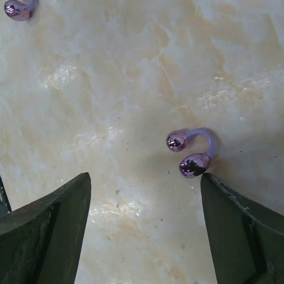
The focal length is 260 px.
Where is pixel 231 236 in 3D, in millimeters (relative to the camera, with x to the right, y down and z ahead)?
(33, 35, 93)

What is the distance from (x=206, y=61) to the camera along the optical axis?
0.137 metres

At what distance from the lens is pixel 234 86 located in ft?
0.429

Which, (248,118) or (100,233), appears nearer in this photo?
(248,118)

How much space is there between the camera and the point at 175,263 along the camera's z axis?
6.99 inches

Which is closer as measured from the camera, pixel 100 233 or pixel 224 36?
pixel 224 36

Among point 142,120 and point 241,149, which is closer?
point 241,149

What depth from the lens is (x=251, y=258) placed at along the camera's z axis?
0.244 feet

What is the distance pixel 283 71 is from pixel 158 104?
0.071 m

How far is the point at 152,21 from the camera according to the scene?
0.496ft

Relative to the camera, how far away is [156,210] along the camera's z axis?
178 mm

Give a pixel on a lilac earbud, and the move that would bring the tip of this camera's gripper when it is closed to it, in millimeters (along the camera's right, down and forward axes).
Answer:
[192, 165], offset (27, -8, -4)

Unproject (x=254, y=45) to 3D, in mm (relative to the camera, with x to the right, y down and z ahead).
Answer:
(55, -47, 122)

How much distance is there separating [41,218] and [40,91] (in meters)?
0.169

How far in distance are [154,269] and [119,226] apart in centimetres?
4.2

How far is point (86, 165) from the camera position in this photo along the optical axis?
21.1cm

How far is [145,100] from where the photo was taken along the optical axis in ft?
0.541

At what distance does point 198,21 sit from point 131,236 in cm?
15.6
